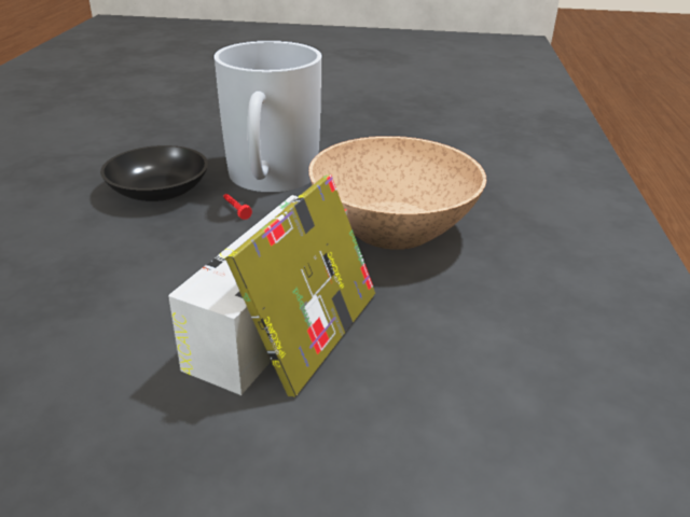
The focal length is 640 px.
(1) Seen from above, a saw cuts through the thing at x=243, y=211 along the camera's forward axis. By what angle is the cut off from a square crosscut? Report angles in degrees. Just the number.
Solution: 54
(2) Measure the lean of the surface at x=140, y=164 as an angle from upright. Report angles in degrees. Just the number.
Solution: 43
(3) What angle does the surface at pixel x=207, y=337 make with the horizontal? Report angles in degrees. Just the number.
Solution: 90
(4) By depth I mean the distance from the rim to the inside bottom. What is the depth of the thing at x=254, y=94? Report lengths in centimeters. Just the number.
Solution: 11.0
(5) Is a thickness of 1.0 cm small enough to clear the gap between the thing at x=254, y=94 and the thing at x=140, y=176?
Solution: yep
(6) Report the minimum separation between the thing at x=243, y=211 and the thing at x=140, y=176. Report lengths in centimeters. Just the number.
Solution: 2.6
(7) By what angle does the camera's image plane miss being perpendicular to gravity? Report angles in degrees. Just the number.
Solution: 57
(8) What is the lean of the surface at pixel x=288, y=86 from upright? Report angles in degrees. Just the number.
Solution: 0
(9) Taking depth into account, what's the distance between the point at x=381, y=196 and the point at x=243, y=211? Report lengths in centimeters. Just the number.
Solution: 12.2
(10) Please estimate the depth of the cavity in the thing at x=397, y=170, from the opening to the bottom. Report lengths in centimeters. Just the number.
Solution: 4.7
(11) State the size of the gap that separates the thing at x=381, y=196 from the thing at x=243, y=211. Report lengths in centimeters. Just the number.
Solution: 6.2
